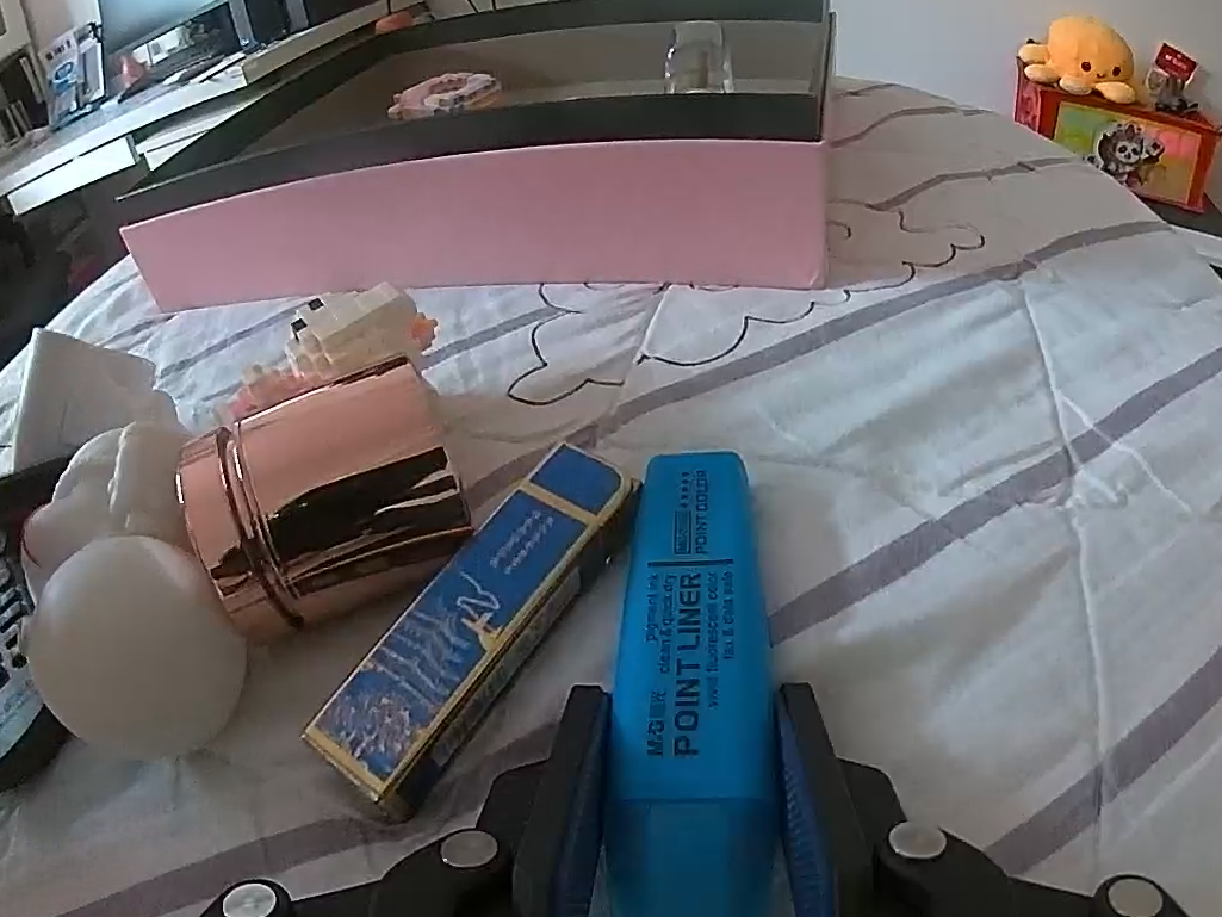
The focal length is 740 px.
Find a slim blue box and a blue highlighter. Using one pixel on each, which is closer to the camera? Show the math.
Slim blue box: pixel (404, 712), depth ≈ 11.1 cm
Blue highlighter: pixel (689, 836), depth ≈ 9.0 cm
Depths: 9.0 < 11.1
Closer: blue highlighter
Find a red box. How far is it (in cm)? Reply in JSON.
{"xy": [1153, 153], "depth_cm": 85.7}
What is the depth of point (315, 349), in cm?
14.2
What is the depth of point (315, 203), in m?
0.204
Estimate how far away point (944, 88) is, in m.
1.058
